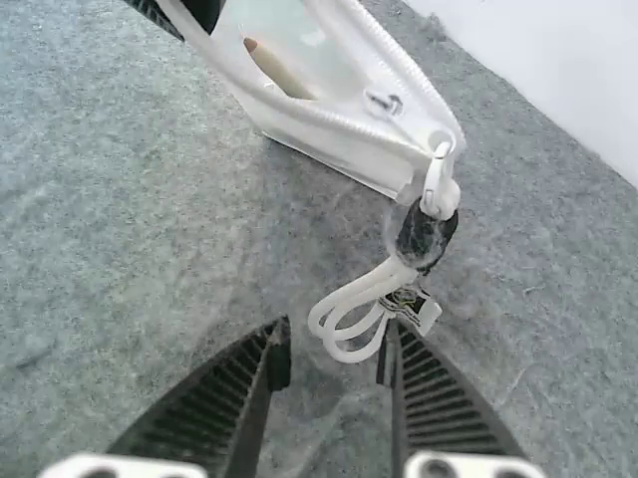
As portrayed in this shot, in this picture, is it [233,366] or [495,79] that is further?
[495,79]

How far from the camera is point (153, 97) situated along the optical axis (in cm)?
33.6

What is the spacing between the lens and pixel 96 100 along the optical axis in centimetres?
32.4

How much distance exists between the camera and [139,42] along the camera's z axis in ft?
1.21

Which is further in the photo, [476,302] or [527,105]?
[527,105]

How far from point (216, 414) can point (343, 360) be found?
0.516ft

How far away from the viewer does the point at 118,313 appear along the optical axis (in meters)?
0.24

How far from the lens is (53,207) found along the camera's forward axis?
26.9 cm

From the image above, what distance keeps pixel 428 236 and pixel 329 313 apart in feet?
0.21

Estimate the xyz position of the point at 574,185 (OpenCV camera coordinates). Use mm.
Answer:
(201, -44, 369)

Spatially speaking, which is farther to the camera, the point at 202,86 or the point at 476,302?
the point at 202,86

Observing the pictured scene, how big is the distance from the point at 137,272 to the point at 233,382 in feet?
0.59

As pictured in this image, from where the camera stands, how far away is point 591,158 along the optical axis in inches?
15.49

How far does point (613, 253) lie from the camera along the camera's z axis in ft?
1.09

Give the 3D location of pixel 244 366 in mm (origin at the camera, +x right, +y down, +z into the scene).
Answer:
(-20, 30, 107)

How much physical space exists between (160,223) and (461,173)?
0.22 metres

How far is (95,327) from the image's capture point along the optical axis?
23.4cm

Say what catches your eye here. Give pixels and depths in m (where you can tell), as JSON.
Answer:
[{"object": "zipper slider", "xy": [439, 149], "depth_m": 0.129}, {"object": "white wall", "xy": [559, 60], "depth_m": 0.394}, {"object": "pencil", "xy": [267, 62]}]
